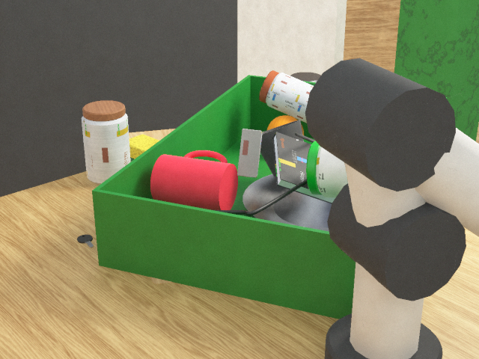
Input: What distance separates pixel <102, 261> from the camera (millimetres)?
Output: 1055
Input: Distance of the mug at <195, 180> from the lens (millimetres)?
Output: 1089
Input: Camera distance of the jar at <105, 139> (millimetres)?
Output: 1268
Input: How far away does the key at <85, 240> sit from the point where this was shot (millimetres)?
Output: 1123
Input: Which would the camera see as farther away: pixel <117, 328> or pixel <283, 143>?
Output: pixel <283, 143>
Input: Tell me how far into the scene the box at <249, 152> sits, measured from the camera. (in millimetres)
Output: 1124
Input: Would you say pixel <264, 181> sits under 2000 mm away from the camera?
Output: Yes
Input: In this picture, how far from the camera is pixel <177, 136> (millimetres)?
Output: 1225
